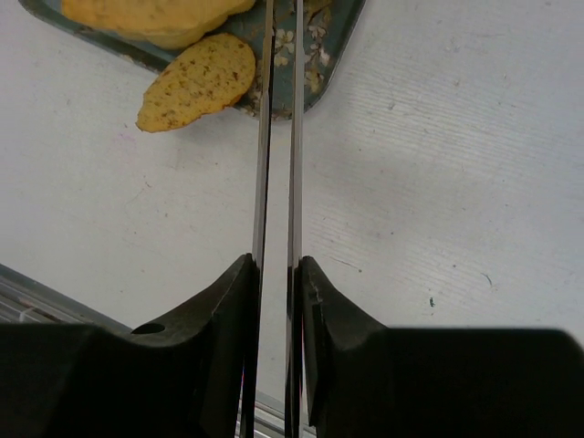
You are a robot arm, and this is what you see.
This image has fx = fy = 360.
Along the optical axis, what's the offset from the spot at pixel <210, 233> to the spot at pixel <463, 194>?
-62 mm
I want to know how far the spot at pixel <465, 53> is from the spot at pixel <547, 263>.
163 mm
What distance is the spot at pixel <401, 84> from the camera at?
263 mm
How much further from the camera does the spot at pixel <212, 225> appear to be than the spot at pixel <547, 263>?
66 mm
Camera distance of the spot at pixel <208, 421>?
75 mm
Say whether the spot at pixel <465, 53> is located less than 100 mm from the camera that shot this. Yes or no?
no
